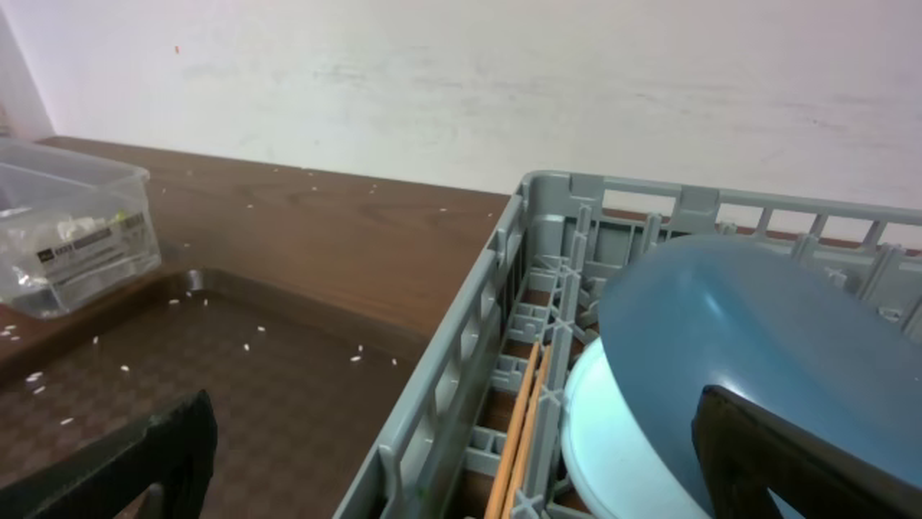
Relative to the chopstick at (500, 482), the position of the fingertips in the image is higher.
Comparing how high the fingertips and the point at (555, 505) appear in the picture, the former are higher.
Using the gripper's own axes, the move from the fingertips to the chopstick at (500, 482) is 2.3 cm to the right, 14.3 cm down and 10.6 cm forward.
